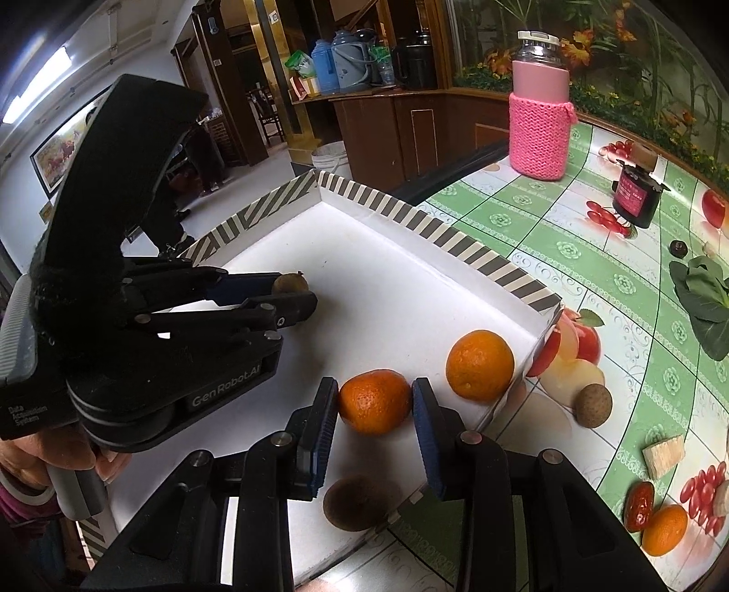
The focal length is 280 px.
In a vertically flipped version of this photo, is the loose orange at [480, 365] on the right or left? right
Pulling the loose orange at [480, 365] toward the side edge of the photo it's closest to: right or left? right
